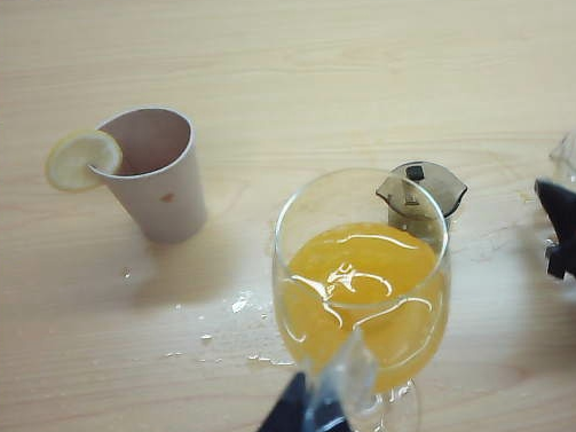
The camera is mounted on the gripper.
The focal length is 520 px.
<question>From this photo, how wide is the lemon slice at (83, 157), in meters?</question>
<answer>0.050 m</answer>
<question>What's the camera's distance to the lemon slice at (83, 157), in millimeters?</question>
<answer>359 mm</answer>
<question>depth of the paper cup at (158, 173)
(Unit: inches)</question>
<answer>14.2 in</answer>
